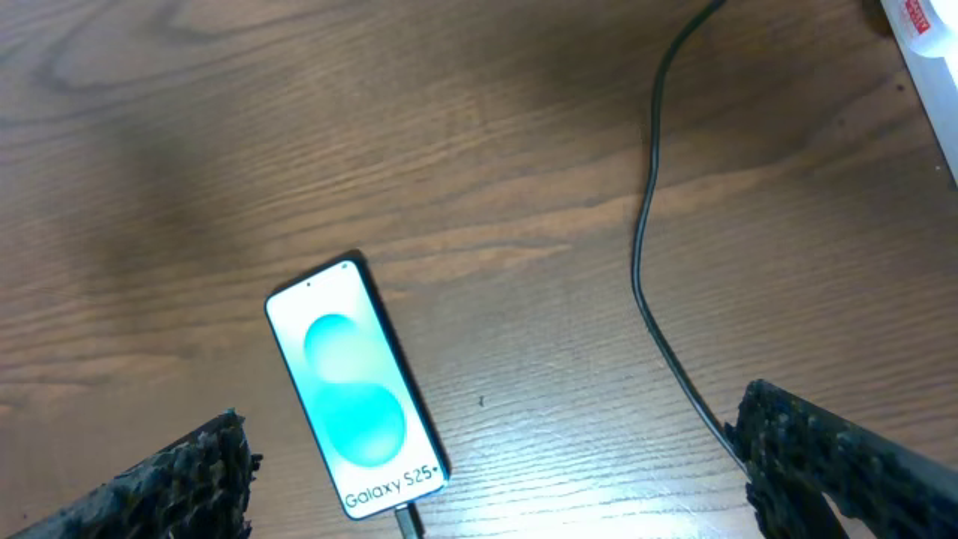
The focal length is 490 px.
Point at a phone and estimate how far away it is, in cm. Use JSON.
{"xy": [334, 334], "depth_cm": 31.5}
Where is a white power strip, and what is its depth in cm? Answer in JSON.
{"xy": [933, 69], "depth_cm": 24.4}
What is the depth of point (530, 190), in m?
0.302
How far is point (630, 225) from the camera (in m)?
0.288
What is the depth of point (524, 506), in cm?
29.4
